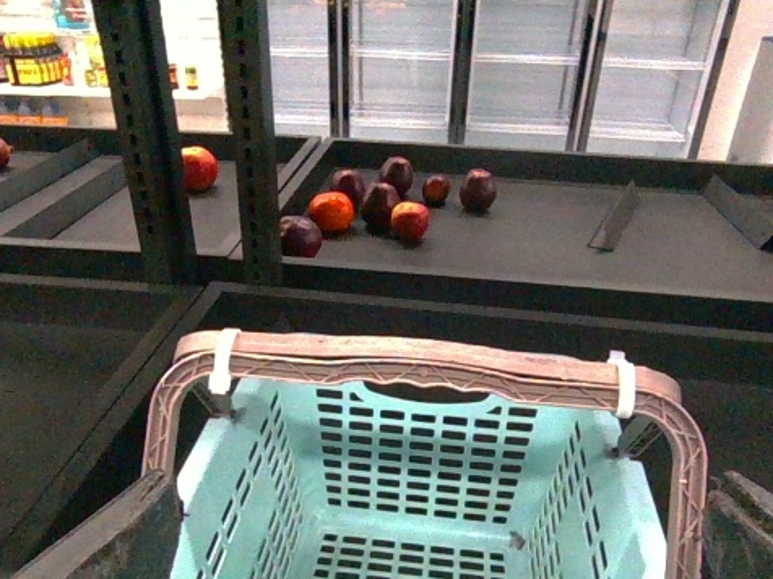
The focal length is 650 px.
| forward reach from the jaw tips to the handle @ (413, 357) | 209 millimetres |
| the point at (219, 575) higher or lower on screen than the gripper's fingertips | lower |
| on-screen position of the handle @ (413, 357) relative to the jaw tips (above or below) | above |
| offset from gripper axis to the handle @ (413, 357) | right by 9 millimetres, then down by 98 millimetres |
